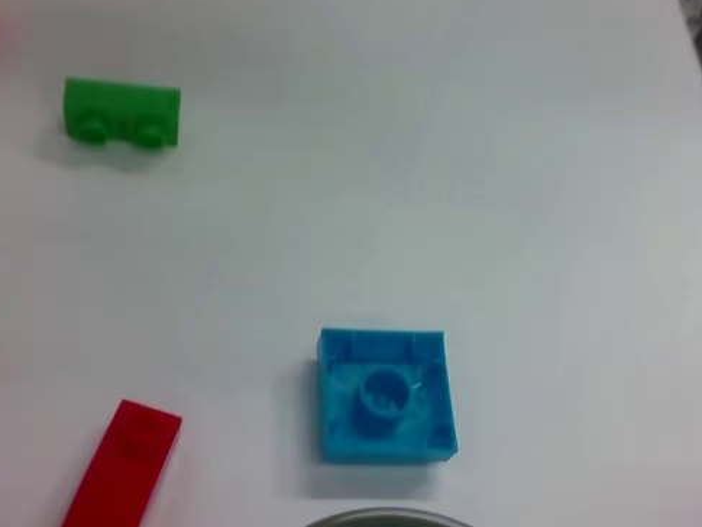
<question>Now find how far the spot at (x=184, y=6) is from the spot at (x=400, y=12). Measure in meters.</question>
<answer>The spot at (x=400, y=12) and the spot at (x=184, y=6) sit about 0.072 m from each other.</answer>
<question>Distance of the spot at (x=701, y=365) from camera < 0.52 m? Answer yes or no.</question>
<answer>Yes.</answer>
<question>Kindly provide the distance between the spot at (x=701, y=365) and the spot at (x=290, y=119). Measure in meters.</question>
<answer>The 3D distance between the spot at (x=701, y=365) and the spot at (x=290, y=119) comes to 0.136 m.</answer>
<question>In terms of distance to the camera, which is greater: the spot at (x=500, y=426) or the spot at (x=184, y=6)?</question>
<answer>Measured from the camera, the farther of the spot at (x=500, y=426) and the spot at (x=184, y=6) is the spot at (x=184, y=6).</answer>
<question>Checking: how far is the spot at (x=290, y=119) from my camera right now? Measure in meters.</question>
<answer>Along the camera's viewing axis, the spot at (x=290, y=119) is 0.265 m out.</answer>
<question>Camera-to-spot at (x=172, y=204) range? Measure in meters.</question>
<answer>The range from the camera to the spot at (x=172, y=204) is 0.243 m.</answer>
